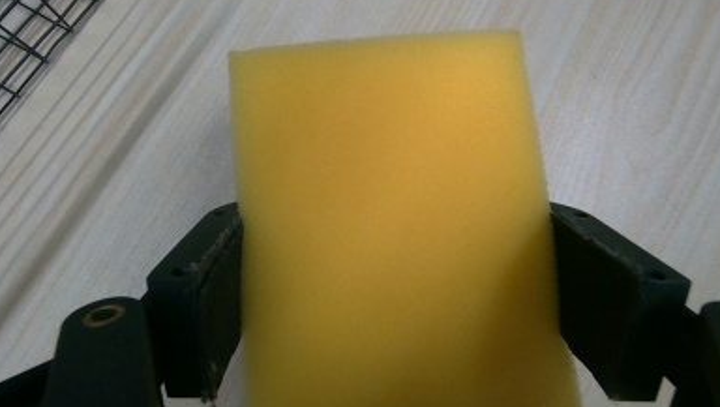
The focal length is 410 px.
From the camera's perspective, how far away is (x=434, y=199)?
0.08 meters

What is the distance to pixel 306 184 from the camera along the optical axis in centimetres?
8.0

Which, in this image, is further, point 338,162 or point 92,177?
point 92,177

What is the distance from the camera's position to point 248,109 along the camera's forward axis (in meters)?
0.08

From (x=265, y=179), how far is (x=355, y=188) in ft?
0.06

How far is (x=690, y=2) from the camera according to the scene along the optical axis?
0.15 metres

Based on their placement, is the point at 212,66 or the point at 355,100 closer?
the point at 355,100

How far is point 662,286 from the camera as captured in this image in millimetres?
63

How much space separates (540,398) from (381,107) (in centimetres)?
6.6

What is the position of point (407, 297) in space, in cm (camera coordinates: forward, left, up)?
(7.8, -0.9, -1.8)

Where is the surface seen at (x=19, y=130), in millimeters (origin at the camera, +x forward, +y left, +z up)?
(123, 105, 23)

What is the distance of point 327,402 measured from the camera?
0.08 m

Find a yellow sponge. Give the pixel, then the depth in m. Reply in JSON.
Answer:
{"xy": [392, 235], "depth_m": 0.078}

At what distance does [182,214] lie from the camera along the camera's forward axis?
0.12 m

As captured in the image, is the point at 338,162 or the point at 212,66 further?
the point at 212,66

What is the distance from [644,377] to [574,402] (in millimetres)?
21

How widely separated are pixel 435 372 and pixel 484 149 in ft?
0.14

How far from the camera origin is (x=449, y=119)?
3.12 inches
